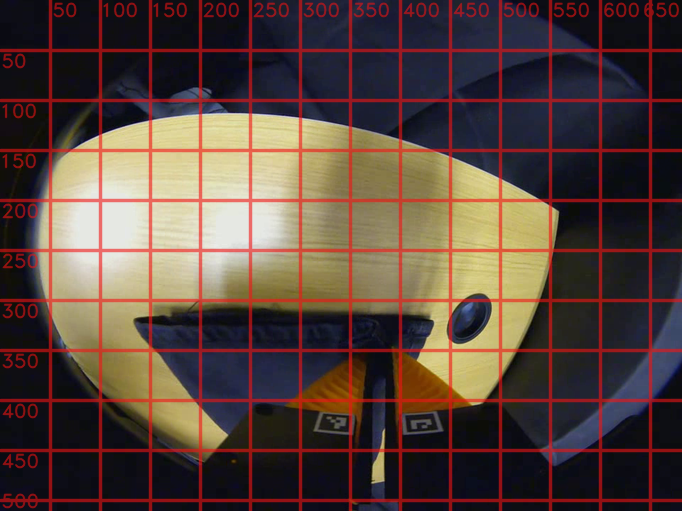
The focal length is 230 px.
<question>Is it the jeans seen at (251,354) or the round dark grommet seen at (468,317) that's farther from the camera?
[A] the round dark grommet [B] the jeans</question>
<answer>A</answer>
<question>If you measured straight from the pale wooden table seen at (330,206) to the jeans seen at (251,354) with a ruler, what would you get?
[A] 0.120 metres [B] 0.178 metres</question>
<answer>A</answer>
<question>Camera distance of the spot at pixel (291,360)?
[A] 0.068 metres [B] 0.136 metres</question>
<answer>B</answer>
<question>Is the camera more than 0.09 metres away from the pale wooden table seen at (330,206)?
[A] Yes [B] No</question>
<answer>A</answer>
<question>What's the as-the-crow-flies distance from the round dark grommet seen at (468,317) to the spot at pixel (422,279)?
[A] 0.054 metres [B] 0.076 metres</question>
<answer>B</answer>
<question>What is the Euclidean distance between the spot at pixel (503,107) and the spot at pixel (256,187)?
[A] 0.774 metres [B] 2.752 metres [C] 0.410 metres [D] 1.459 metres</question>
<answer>C</answer>
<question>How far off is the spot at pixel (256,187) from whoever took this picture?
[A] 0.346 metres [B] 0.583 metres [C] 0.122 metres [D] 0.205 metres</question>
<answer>C</answer>
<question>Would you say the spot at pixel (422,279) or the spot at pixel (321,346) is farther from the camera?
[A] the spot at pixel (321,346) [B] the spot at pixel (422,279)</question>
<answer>B</answer>
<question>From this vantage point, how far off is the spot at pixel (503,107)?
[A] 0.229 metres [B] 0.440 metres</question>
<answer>A</answer>
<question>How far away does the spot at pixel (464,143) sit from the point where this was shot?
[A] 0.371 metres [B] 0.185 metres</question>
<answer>A</answer>
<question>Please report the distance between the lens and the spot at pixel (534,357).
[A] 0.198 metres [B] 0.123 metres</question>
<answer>A</answer>
